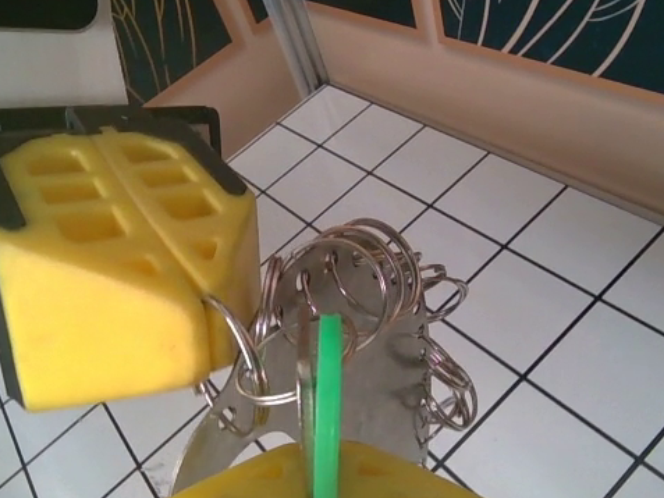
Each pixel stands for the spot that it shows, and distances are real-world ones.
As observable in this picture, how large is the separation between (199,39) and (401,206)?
36.6cm

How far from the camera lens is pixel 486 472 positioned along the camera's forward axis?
0.419 metres

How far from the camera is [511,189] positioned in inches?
23.38

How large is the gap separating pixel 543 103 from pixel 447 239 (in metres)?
0.165

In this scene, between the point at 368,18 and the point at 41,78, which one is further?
the point at 368,18

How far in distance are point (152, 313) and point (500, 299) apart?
46.8cm

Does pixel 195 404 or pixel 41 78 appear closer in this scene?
pixel 41 78

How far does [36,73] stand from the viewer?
0.463 ft

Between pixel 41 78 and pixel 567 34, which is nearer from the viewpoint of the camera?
pixel 41 78

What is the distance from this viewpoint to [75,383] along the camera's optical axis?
90 mm

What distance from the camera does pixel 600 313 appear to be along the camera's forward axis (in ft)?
1.562

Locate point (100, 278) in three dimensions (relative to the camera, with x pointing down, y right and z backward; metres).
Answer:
(0.005, -0.036, -0.083)

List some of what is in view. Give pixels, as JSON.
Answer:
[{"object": "tiny key", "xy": [327, 392]}]

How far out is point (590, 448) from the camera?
0.409 meters

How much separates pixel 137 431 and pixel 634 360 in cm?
45.4

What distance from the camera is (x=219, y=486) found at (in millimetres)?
73

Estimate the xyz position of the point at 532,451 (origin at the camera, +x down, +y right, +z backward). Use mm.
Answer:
(155, 153, -419)

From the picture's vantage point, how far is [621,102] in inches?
19.46
